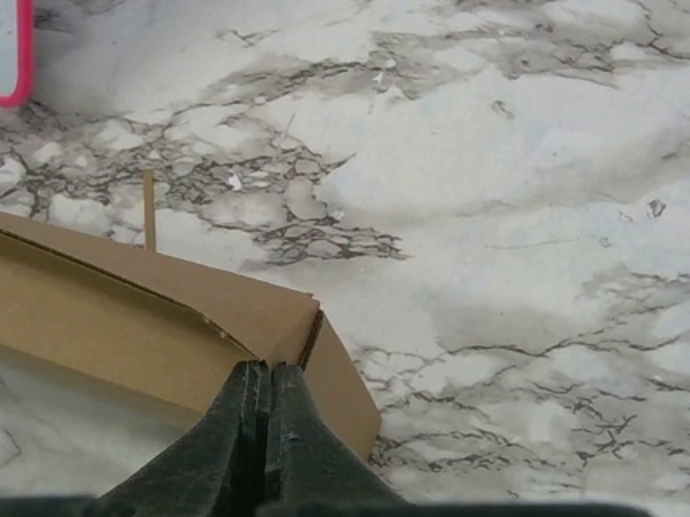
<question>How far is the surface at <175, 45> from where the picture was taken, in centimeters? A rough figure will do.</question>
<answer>Close to 38 cm.</answer>
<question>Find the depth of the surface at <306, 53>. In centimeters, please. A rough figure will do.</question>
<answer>Depth: 36 cm.</answer>
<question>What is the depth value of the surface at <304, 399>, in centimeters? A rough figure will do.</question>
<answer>12 cm, roughly.</answer>
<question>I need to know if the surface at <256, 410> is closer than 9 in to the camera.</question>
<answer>Yes.</answer>
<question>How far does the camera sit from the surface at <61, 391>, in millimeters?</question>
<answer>The depth is 306 mm.</answer>
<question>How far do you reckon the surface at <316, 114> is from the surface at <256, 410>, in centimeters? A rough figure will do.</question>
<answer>It comes to 25 cm.</answer>
